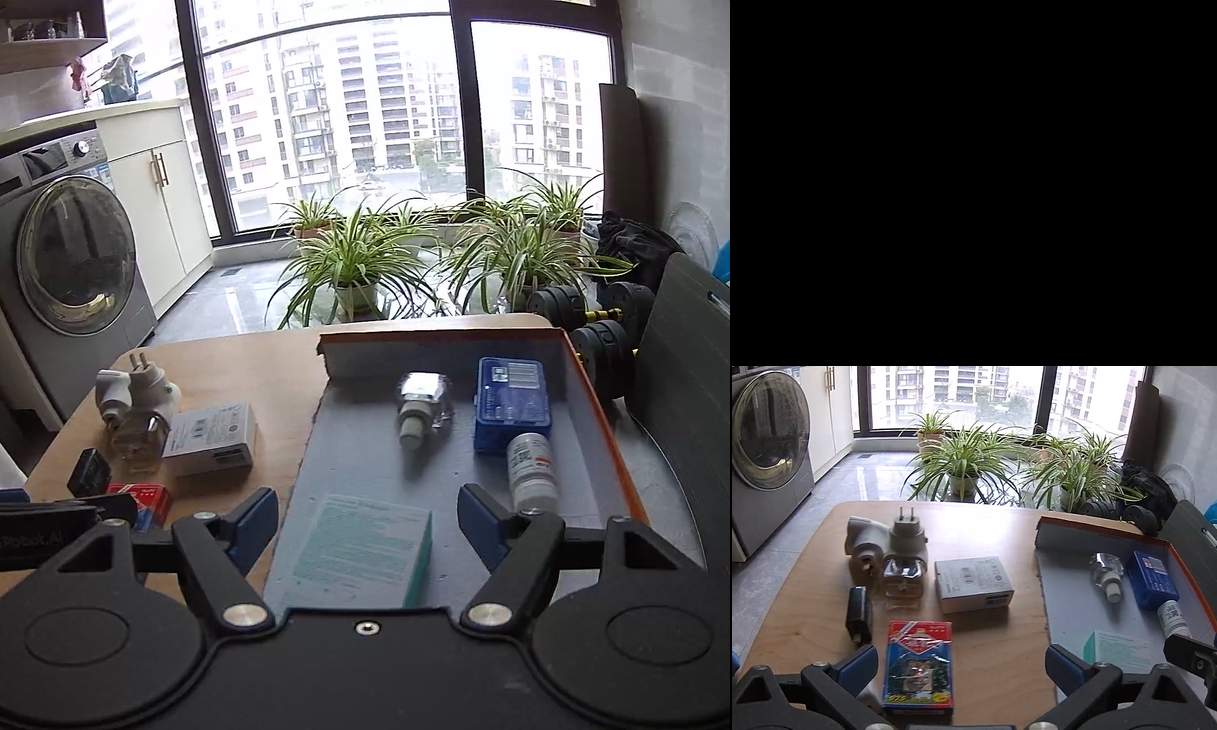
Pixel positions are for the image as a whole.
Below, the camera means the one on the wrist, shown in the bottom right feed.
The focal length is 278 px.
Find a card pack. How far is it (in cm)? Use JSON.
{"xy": [919, 667], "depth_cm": 22.4}
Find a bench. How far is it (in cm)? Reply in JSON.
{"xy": [993, 524], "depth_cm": 41.7}
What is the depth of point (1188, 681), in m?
0.226
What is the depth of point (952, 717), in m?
0.211
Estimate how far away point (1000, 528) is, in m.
0.409
